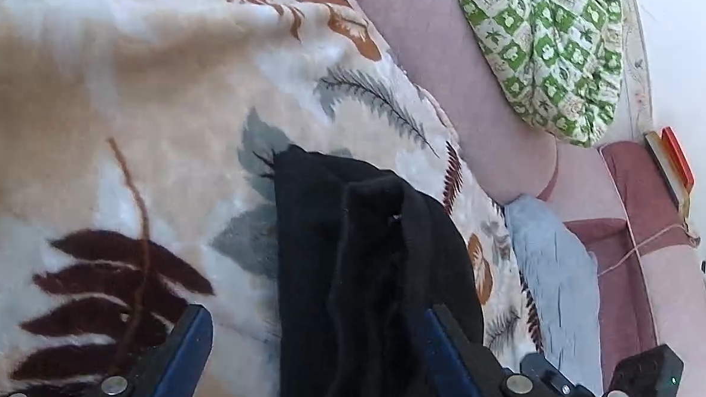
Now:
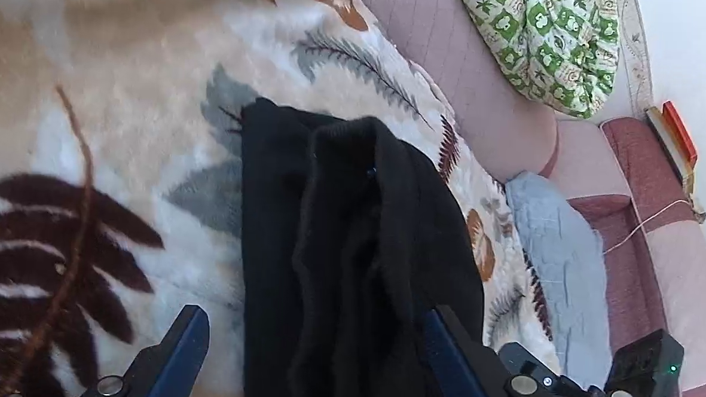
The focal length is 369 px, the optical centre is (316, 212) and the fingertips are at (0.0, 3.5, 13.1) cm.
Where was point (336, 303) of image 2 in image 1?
[361, 342]
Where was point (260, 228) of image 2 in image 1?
[294, 273]
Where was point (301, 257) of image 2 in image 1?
[335, 303]
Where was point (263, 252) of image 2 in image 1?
[297, 293]
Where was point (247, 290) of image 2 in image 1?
[282, 327]
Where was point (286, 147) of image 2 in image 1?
[317, 197]
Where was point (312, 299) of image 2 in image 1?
[341, 339]
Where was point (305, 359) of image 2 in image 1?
[337, 389]
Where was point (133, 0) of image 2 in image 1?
[177, 49]
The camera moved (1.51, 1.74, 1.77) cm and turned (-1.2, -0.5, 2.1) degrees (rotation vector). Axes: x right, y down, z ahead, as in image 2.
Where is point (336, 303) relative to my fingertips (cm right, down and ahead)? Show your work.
In image 1: (361, 342)
Lens distortion: too large to triangulate
Depth ≈ 13.3 cm
Right of the camera = (x - centre x) · depth / focal length = (336 - 316) · 13.3 / 369 = 0.7 cm
Down from the camera = (y - centre y) · depth / focal length = (303 - 212) · 13.3 / 369 = 3.3 cm
Offset = (right, down, depth) - fingertips = (0.7, 3.3, 13.3) - (0.0, 3.5, 13.1) = (0.7, -0.2, 0.2) cm
Between the fingers? yes
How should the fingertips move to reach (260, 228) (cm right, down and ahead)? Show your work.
In image 1: (294, 273)
Lens distortion: small
Without the rotation = (294, 273) rotated by (1.2, 0.5, -2.1) degrees = (299, 266)
Disparity in x = 299 - 260 = 39 px
Pixels from centre = 299 - 316 = -17 px
Depth = (focal length · move right - pixels from centre · move ahead) / disparity = (369 · 1.51 - (-17) · 1.77) / 39 = (557.19 - (-30.09)) / 39 = 587.28 / 39 = 15.1 cm
Right of the camera = (x - centre x) · depth / focal length = (260 - 316) · 15.1 / 369 = -2.3 cm
Down from the camera = (y - centre y) · depth / focal length = (228 - 212) · 15.1 / 369 = 0.7 cm
Offset = (right, down, depth) - fingertips = (-2.3, 0.7, 15.1) - (0.0, 3.5, 13.1) = (-2.3, -2.8, 2.0) cm
Between the fingers? no
